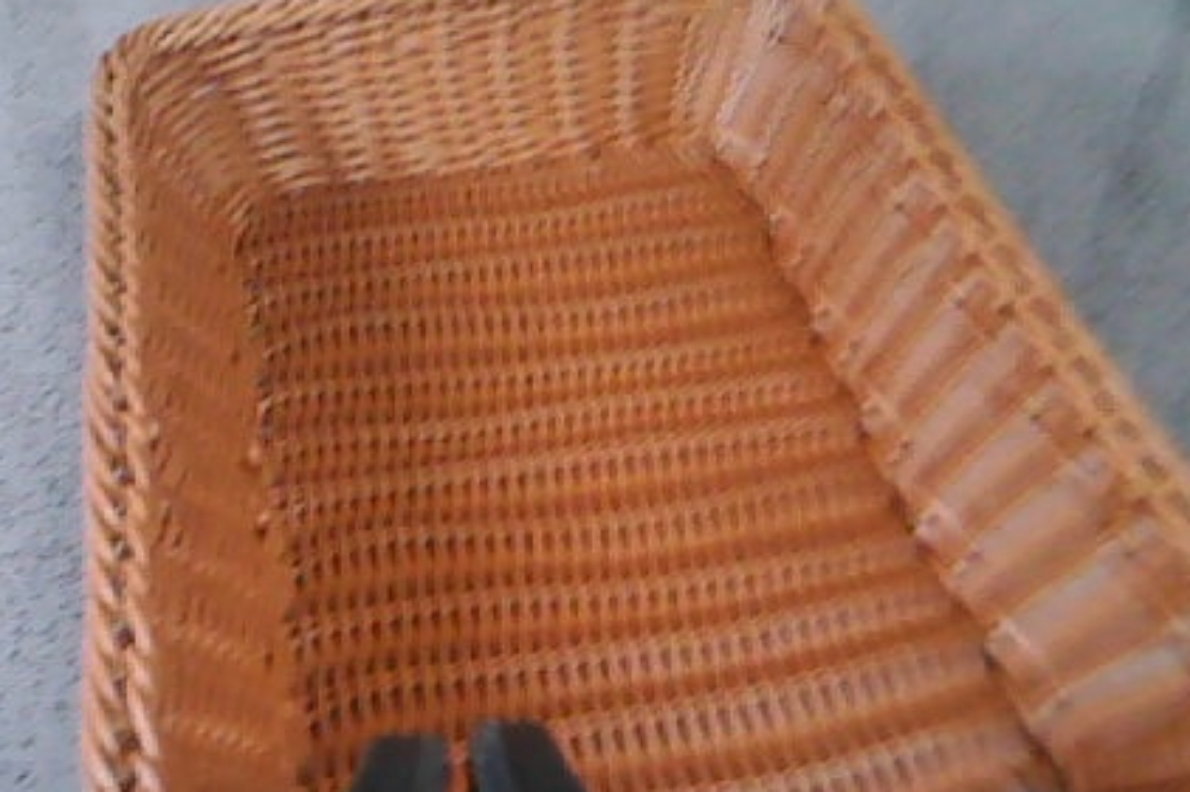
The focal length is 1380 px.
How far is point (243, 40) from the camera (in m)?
0.448
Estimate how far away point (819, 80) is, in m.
0.440
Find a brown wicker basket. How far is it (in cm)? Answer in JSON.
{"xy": [579, 362], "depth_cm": 41.3}
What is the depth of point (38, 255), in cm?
47.2
